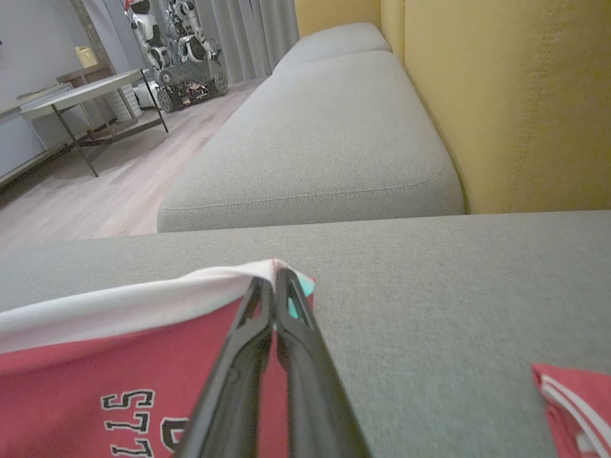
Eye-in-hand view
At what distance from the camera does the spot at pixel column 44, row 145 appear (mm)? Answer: Close to 2080 mm.
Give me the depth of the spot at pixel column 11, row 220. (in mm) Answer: That's 1599 mm.
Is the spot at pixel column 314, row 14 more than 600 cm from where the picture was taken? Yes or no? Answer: no
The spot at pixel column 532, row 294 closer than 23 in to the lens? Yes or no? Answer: yes
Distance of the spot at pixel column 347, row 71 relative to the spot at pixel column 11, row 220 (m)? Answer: 1.932 m or so.
